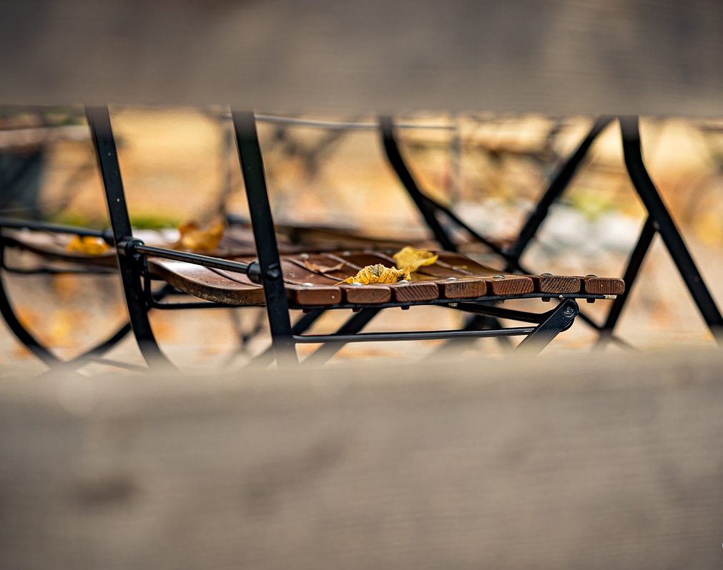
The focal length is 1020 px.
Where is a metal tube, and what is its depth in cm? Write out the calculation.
Position in the image: (415, 335)
Edges: (296, 339), (534, 328)
Size in the image = sqrt((534 - 296)^2 + (339 - 328)^2) = 238 px
Real size ≈ 26.0 cm
Distance from the camera = focal length * real size / size in the image = 1020 * 26.0 / 238 = 111.4 cm
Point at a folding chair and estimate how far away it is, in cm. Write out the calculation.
Position in the image: (318, 284)
Edges: (116, 241), (621, 292)
Size in the image = sqrt((621 - 116)^2 + (292 - 241)^2) = 508 px
Real size ≈ 58.0 cm
Distance from the camera = focal length * real size / size in the image = 1020 * 58.0 / 508 = 116.5 cm
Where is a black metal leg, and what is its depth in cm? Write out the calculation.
Position in the image: (122, 235)
Edges: (96, 107), (150, 365)
Size in the image = sqrt((150 - 96)^2 + (365 - 107)^2) = 264 px
Real size ≈ 32.5 cm
Distance from the camera = focal length * real size / size in the image = 1020 * 32.5 / 264 = 125.6 cm
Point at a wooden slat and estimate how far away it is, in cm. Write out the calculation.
Position in the image: (207, 282)
Edges: (148, 265), (264, 298)
Size in the image = sqrt((264 - 148)^2 + (298 - 265)^2) = 121 px
Real size ≈ 14.7 cm
Distance from the camera = focal length * real size / size in the image = 1020 * 14.7 / 121 = 123.9 cm
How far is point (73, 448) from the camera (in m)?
0.78
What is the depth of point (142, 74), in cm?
76.0
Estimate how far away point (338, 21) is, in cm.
77.5
